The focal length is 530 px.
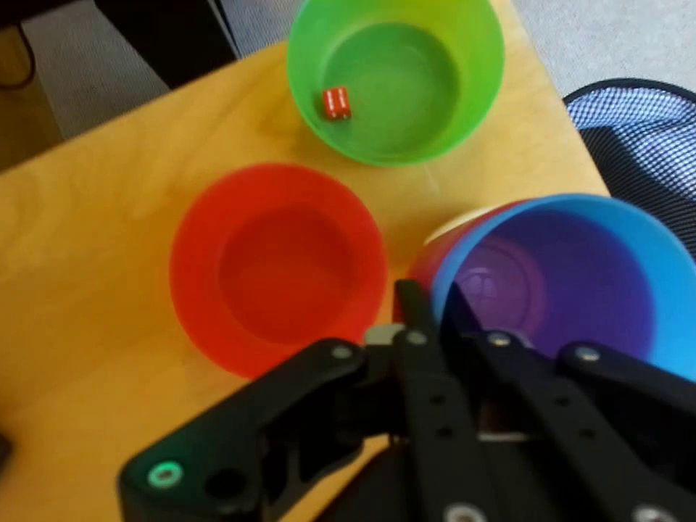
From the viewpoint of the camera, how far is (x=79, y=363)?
339 mm

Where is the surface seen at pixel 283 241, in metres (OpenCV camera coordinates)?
(-0.041, -0.013, 0.336)

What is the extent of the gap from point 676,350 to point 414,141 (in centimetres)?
20.9

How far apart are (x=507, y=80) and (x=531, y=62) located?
0.060 ft

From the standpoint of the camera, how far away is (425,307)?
5.84 inches

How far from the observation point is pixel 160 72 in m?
0.65

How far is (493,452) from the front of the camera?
93mm

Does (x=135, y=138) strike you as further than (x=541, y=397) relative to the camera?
Yes

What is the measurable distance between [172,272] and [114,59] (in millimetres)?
1035

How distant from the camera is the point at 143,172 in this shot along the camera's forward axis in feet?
1.13

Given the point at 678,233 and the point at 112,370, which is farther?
the point at 678,233

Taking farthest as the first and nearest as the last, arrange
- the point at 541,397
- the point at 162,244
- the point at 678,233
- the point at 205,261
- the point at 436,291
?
the point at 678,233 → the point at 162,244 → the point at 205,261 → the point at 436,291 → the point at 541,397

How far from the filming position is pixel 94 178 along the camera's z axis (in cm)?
34.6

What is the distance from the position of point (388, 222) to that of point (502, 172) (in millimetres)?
78

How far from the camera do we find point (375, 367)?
0.12m

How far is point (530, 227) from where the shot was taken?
0.20 m

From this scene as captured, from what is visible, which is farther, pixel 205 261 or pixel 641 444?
pixel 205 261

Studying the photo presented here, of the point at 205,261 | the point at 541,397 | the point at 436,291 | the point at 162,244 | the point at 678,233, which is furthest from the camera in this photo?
the point at 678,233

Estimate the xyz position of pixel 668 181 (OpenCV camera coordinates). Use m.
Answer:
(0.424, -0.106, 0.725)

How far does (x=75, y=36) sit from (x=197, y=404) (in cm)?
111.0

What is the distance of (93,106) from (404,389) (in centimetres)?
123.0

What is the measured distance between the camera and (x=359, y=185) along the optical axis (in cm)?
34.1

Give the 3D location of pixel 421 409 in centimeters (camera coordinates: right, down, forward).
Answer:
(1.3, 2.6, 9.4)
